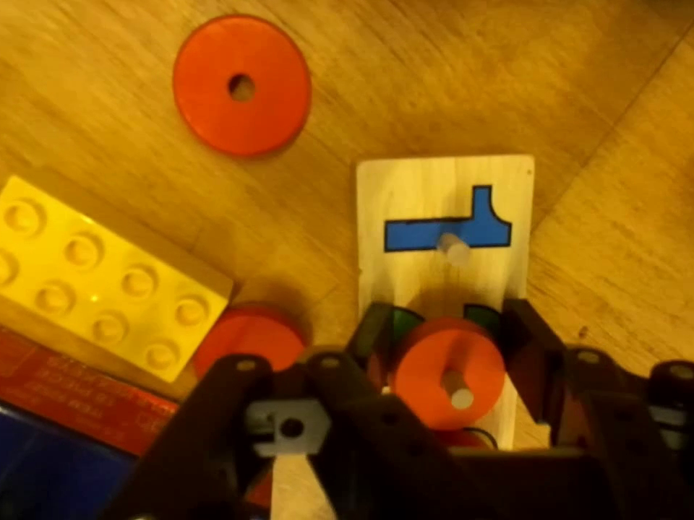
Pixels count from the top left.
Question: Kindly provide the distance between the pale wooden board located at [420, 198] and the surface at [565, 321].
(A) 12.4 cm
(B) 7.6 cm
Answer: B

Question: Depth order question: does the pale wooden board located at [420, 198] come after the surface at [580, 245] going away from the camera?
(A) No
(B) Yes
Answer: A

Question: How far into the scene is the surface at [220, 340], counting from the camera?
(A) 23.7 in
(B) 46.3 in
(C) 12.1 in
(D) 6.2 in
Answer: D

